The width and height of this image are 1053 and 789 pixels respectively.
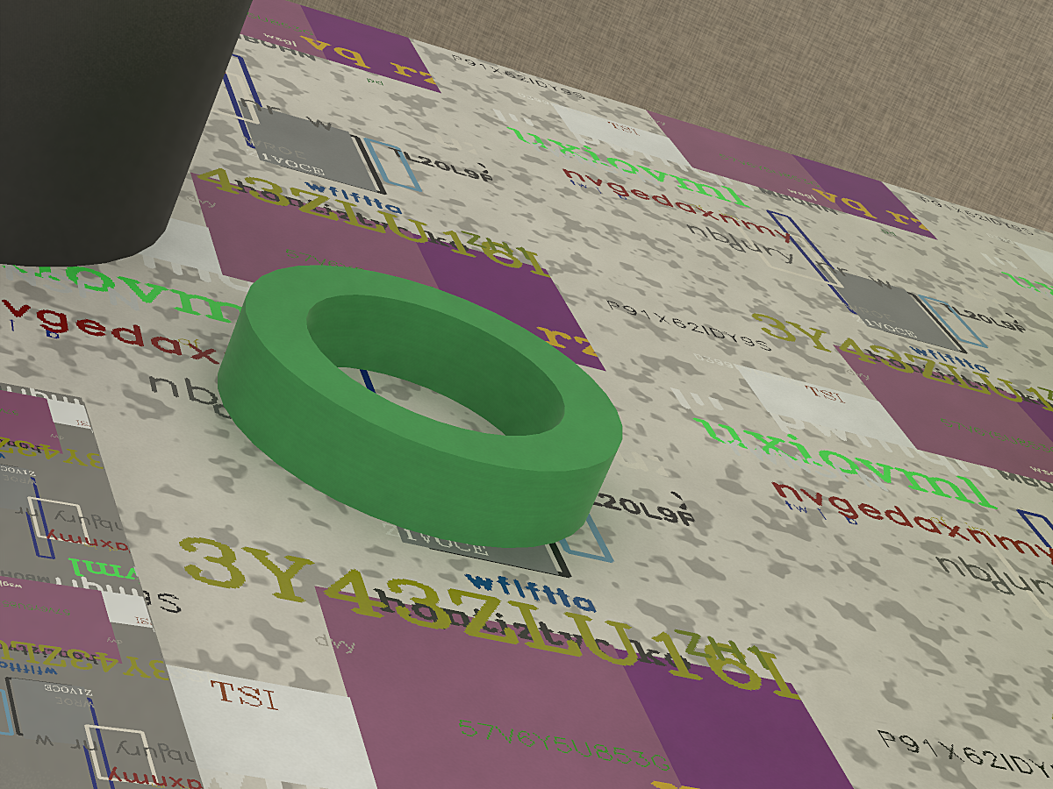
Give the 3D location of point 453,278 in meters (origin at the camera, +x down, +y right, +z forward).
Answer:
(-0.039, -0.025, 0.748)

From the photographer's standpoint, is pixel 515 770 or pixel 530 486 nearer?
pixel 515 770

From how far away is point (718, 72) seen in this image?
3451 millimetres

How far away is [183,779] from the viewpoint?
420mm

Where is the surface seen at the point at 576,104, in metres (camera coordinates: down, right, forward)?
(-0.131, 0.023, 1.006)

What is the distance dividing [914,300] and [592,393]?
33.2cm

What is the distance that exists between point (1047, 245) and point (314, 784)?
2.416ft

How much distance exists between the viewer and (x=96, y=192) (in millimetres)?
628

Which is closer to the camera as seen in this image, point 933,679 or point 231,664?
point 231,664

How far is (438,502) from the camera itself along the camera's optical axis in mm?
570

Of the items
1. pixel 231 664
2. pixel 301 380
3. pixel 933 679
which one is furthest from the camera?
pixel 933 679

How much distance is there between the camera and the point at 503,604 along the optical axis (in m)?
0.56

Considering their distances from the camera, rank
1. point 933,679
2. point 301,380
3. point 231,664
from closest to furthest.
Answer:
1. point 231,664
2. point 301,380
3. point 933,679

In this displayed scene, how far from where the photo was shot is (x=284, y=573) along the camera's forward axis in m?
0.53

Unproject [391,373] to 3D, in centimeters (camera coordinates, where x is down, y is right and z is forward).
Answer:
(-0.6, -4.0, 65.5)

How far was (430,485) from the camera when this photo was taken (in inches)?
22.33

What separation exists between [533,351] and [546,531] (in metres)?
0.07

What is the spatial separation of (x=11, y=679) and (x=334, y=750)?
75mm

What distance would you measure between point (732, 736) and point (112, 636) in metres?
0.16

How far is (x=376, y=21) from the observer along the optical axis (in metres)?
3.62

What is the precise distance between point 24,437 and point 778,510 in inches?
9.97

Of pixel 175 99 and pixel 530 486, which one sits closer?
pixel 530 486

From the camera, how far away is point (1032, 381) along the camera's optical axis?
894 millimetres
